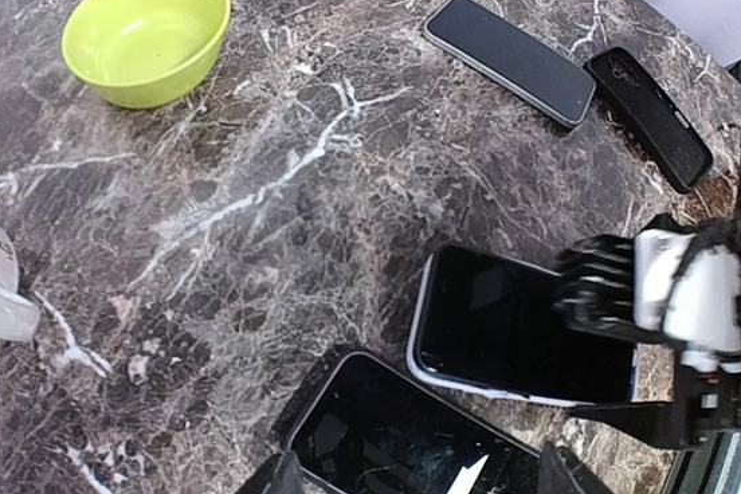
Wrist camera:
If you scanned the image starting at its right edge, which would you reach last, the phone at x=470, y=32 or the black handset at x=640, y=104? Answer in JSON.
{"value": "the phone"}
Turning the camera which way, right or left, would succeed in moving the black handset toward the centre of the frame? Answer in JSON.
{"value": "right"}
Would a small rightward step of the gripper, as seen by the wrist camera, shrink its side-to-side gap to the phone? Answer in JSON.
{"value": "yes"}
